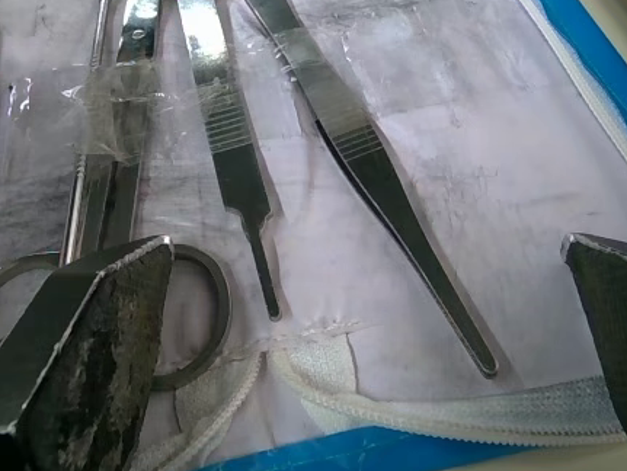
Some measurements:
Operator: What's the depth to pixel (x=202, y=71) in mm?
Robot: ~129 millimeters
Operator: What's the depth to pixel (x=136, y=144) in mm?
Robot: ~119 millimeters
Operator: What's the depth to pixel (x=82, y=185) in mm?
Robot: ~113 millimeters
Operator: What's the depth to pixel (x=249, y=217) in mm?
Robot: ~108 millimeters
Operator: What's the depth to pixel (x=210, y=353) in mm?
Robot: ~94 millimeters
